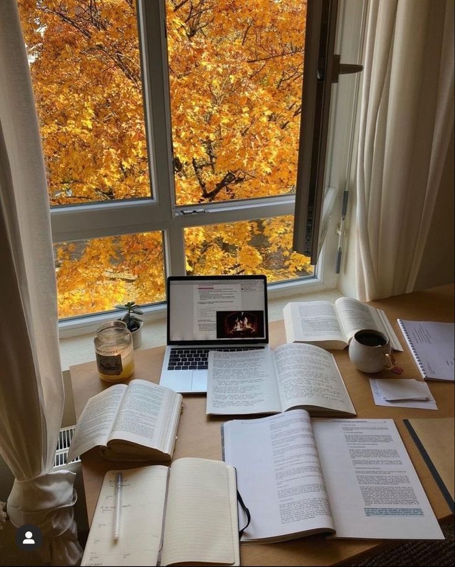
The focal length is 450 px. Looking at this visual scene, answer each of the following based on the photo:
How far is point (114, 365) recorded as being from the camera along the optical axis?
1026 mm

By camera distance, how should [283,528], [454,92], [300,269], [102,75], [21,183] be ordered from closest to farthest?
1. [283,528]
2. [21,183]
3. [454,92]
4. [102,75]
5. [300,269]

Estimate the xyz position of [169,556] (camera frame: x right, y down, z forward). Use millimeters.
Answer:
(-83, 389, 641)

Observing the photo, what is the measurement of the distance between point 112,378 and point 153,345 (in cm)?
37

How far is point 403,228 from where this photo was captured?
1221 millimetres

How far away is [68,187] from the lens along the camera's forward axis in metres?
1.30

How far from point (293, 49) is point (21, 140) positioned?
906 mm

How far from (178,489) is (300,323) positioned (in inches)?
22.8

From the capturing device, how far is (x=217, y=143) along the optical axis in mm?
1407

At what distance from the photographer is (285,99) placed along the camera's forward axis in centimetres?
140

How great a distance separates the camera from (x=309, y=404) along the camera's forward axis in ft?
2.97

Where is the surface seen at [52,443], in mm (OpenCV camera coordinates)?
(-355, 324, 912)

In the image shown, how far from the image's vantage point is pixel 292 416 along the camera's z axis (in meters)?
0.88

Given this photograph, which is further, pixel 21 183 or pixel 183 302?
pixel 183 302

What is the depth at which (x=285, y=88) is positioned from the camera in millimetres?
1389

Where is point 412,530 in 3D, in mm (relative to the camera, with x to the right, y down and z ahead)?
(282, 377, 686)

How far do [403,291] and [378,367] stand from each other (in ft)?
1.32

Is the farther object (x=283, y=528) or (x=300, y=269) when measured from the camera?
(x=300, y=269)

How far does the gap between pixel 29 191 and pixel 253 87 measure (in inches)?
32.2

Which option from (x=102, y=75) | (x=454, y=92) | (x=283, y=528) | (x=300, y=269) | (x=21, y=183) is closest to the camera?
(x=283, y=528)

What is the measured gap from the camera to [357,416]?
0.92 m

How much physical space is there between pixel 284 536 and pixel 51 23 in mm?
1254

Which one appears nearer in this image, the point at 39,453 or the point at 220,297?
the point at 39,453
